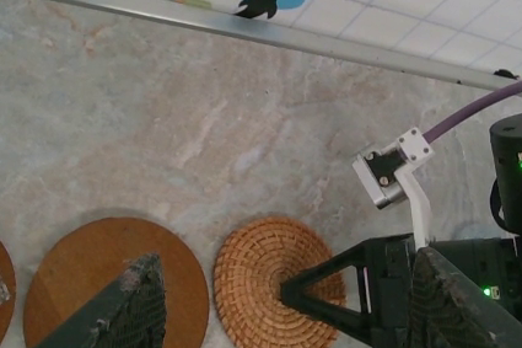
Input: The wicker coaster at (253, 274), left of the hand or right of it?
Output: Should be left.
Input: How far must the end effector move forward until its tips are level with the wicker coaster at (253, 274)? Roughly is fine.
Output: The wicker coaster at (253, 274): 18cm.
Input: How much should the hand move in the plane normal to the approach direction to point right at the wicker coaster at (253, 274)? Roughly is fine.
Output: Shift 2cm left and 19cm down.
